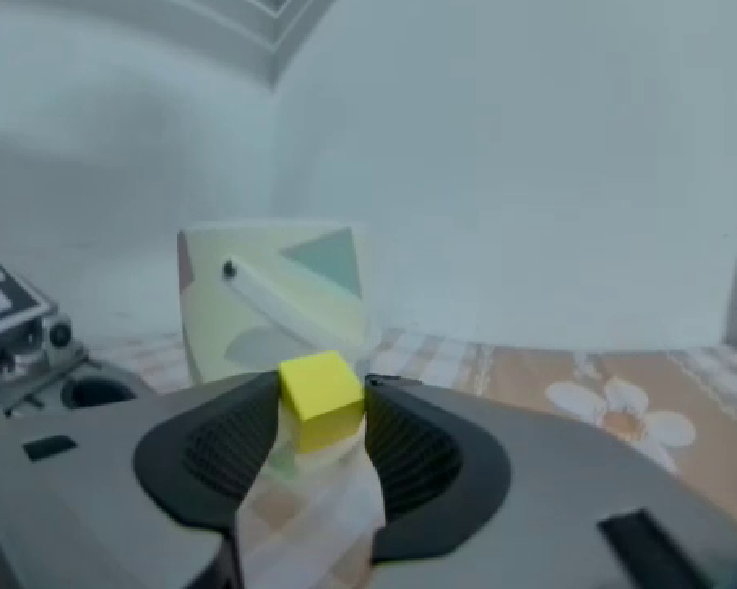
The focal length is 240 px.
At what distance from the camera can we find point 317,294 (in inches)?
6.13

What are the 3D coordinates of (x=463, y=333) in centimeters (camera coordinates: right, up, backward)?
(17.4, -7.3, -45.1)

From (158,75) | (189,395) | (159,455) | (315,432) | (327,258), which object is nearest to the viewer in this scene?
(159,455)

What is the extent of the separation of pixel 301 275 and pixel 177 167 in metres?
0.53

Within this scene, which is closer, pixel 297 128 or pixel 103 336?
pixel 103 336

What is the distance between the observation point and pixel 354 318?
7.25 inches

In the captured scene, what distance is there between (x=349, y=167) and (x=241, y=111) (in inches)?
15.04

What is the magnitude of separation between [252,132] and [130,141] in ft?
1.11

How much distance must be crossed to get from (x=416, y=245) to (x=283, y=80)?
2.149ft

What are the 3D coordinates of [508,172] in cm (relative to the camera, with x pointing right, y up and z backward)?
(24.5, 19.4, -36.7)

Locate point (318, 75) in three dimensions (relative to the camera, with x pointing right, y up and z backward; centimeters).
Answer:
(-11.0, 58.0, -48.8)

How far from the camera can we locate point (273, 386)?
10.6cm

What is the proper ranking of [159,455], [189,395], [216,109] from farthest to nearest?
[216,109], [189,395], [159,455]

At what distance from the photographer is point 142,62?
0.25 m

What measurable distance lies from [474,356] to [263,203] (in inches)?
24.62

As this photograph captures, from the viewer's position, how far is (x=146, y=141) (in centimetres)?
32.7

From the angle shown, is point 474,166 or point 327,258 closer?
point 327,258

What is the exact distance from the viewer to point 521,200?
36.8 centimetres

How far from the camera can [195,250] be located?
0.452 feet

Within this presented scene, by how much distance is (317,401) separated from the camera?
108mm

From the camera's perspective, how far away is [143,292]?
0.38 metres

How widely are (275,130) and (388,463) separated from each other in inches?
31.15

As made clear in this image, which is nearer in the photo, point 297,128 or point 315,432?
point 315,432
